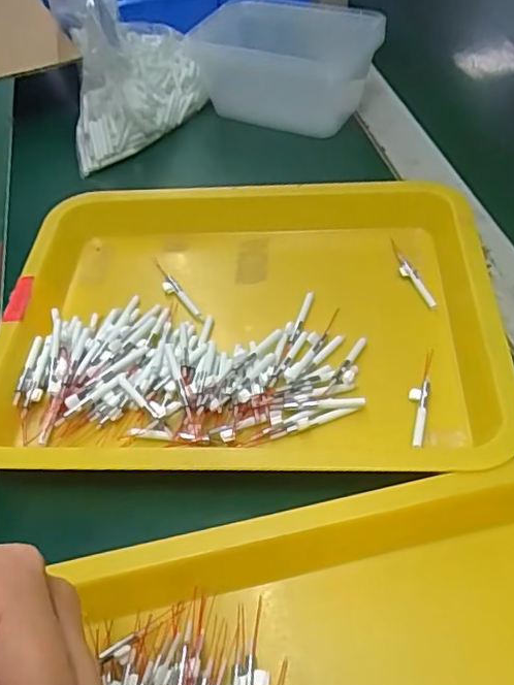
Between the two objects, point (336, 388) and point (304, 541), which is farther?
point (336, 388)

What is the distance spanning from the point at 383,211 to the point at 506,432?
23.1cm

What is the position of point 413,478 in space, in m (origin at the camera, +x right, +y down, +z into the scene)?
(0.083, 0.072, 0.316)

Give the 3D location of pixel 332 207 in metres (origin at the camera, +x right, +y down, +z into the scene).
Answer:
(0.062, -0.109, 0.500)

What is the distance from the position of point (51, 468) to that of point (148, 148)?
1.272 feet

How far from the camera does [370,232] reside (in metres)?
0.498

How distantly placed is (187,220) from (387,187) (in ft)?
0.541

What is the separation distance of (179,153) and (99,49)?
0.119 meters

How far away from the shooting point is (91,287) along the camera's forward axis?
475 mm

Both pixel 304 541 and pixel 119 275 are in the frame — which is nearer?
pixel 304 541

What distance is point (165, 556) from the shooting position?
29.7cm

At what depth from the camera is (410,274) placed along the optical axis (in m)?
0.454

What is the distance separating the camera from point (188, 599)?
0.996 ft

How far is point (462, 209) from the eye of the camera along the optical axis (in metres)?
0.451

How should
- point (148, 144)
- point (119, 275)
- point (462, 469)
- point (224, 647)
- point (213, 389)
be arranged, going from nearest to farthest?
point (224, 647), point (462, 469), point (213, 389), point (119, 275), point (148, 144)

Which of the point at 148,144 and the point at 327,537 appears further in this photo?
the point at 148,144

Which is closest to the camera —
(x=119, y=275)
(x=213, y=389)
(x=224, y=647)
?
(x=224, y=647)

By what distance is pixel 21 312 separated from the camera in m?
0.423

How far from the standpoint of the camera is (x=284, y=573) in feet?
1.008

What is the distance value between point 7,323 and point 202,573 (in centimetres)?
22.8

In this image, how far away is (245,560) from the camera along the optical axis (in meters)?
0.299

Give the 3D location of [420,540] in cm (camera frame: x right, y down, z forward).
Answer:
(8.7, 10.5, 31.4)

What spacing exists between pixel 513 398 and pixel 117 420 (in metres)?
0.239
